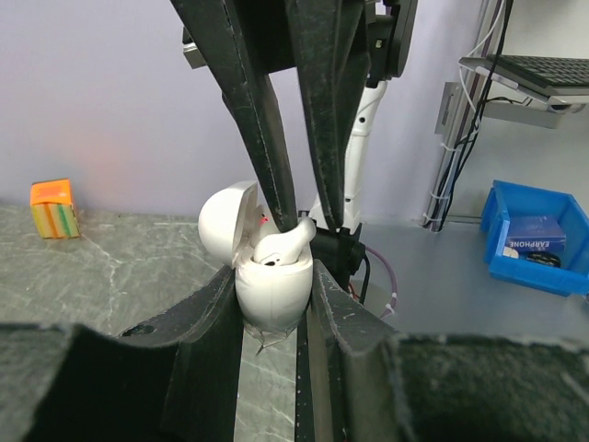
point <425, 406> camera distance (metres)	0.030
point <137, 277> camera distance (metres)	0.609
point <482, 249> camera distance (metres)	0.744
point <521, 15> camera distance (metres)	0.647
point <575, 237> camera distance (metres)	0.658
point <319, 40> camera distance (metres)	0.094
